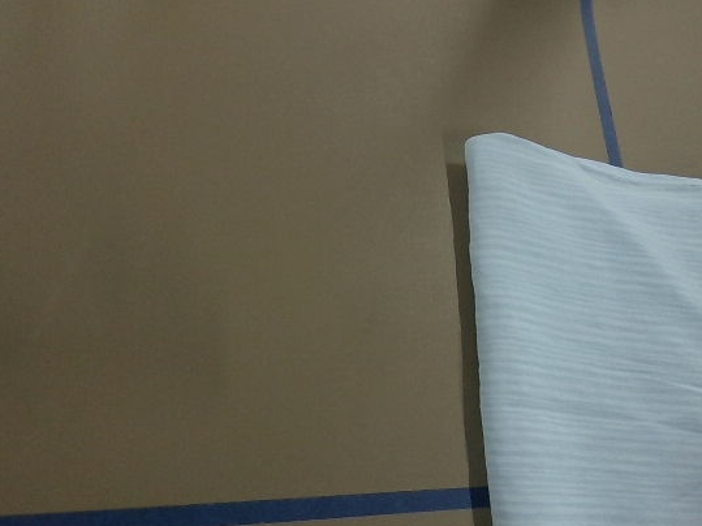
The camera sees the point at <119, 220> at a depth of 11.9 in.
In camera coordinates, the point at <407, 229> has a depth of 13.2 in.
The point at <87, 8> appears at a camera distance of 13.3 in.
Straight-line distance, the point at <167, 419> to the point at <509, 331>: 7.1 in.
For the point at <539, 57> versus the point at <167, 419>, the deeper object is the point at <539, 57>.
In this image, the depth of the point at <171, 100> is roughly 13.0 in.
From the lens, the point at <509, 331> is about 12.8 in away.
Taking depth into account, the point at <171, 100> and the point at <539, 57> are 9.4 in apart.
